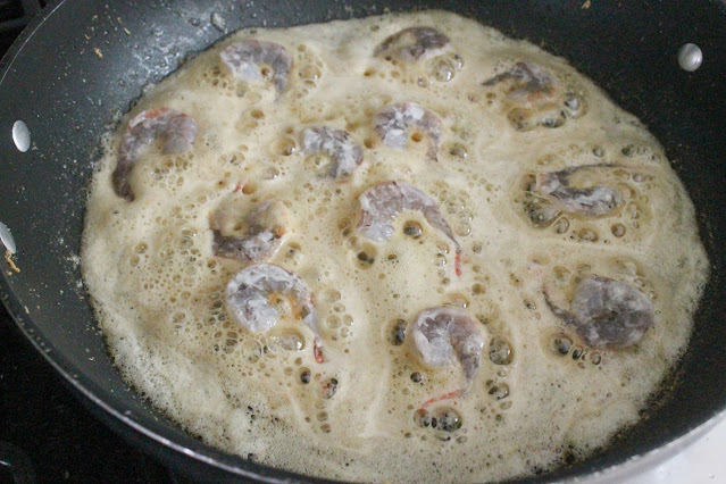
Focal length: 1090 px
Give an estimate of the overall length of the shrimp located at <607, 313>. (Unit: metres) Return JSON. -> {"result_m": 0.050}
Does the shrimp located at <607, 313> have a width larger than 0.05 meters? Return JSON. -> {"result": false}
